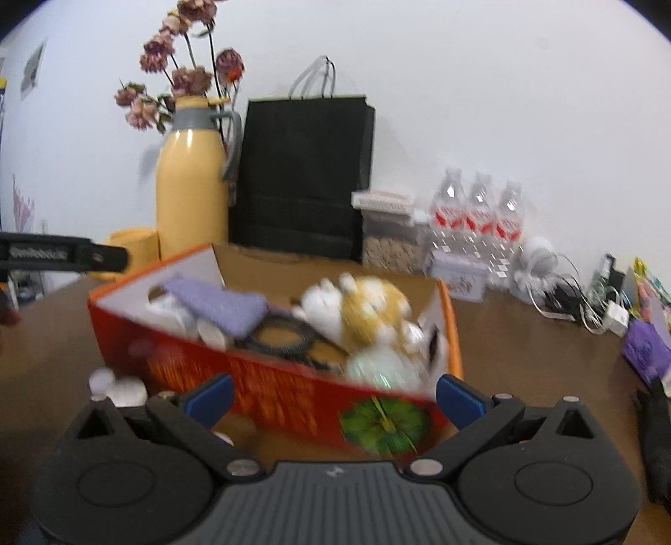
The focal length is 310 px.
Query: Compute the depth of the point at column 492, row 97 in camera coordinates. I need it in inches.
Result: approx. 18.4 in
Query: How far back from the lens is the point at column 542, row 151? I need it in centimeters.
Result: approx. 47.7 cm
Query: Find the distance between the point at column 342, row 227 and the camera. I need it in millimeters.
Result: approx. 540 mm
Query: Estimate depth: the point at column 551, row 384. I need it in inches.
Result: approx. 11.5 in
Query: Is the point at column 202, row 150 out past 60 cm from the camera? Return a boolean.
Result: false
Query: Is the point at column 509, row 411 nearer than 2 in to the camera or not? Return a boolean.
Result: false
